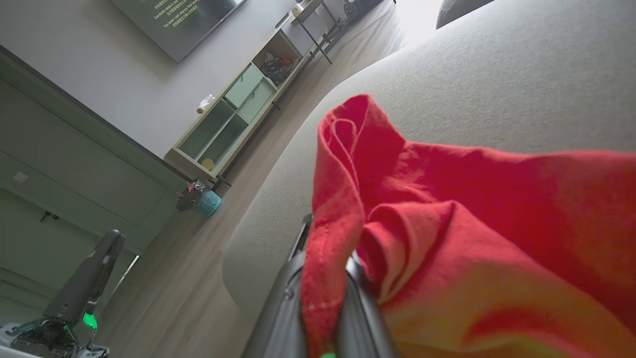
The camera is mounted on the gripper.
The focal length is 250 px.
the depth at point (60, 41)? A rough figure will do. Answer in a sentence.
Point (60, 41) lies at roughly 162 centimetres from the camera.

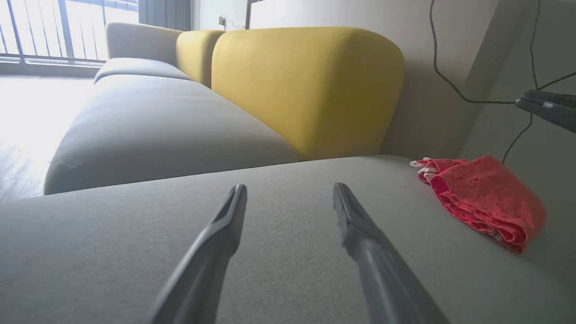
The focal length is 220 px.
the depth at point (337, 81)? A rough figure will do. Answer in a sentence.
Point (337, 81) lies at roughly 60 centimetres from the camera.

